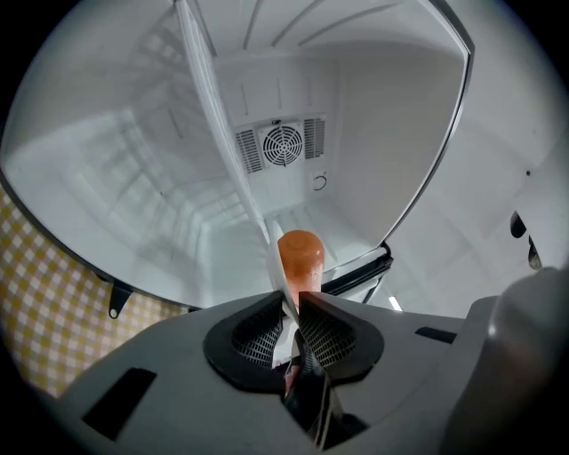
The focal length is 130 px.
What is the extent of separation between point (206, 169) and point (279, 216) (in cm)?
21.0

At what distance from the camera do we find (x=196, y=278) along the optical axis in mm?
238

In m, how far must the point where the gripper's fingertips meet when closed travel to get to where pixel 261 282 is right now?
0.177

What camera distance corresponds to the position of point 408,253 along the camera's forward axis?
230.7cm

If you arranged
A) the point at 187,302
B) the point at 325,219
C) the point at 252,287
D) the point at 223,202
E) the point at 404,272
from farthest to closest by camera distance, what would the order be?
1. the point at 404,272
2. the point at 325,219
3. the point at 223,202
4. the point at 252,287
5. the point at 187,302

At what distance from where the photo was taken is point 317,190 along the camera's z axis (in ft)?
1.225

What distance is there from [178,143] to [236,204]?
186 millimetres

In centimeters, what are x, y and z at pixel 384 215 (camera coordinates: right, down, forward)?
(19.0, -2.2, 23.0)

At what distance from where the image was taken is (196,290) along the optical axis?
0.227 meters

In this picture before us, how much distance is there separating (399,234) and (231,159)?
11.248ft

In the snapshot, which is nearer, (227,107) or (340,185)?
(227,107)

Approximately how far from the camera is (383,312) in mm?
61

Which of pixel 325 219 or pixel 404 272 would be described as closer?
pixel 325 219

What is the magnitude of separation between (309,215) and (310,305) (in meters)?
0.283

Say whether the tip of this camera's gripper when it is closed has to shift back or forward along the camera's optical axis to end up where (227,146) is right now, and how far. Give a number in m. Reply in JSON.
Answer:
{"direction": "back", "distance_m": 0.026}

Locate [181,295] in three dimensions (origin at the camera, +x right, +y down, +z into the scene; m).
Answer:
(-0.181, 0.119, 0.183)

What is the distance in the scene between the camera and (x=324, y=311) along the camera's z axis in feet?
0.251

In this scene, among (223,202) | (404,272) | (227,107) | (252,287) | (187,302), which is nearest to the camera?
(227,107)

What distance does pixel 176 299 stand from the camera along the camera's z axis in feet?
0.551

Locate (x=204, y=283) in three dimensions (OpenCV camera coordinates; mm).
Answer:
(-180, 125, 255)

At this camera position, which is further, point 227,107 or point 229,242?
point 229,242

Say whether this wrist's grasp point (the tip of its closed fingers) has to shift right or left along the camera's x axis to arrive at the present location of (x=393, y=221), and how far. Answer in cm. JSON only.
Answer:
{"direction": "right", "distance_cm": 19.2}

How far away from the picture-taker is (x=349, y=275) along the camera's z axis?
0.888 ft

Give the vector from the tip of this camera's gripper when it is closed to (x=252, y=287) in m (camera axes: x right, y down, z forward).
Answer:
(-0.078, 0.072, 0.149)

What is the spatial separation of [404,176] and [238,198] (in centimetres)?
33.4

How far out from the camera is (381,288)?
129.67 inches

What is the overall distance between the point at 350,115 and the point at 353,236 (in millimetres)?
262
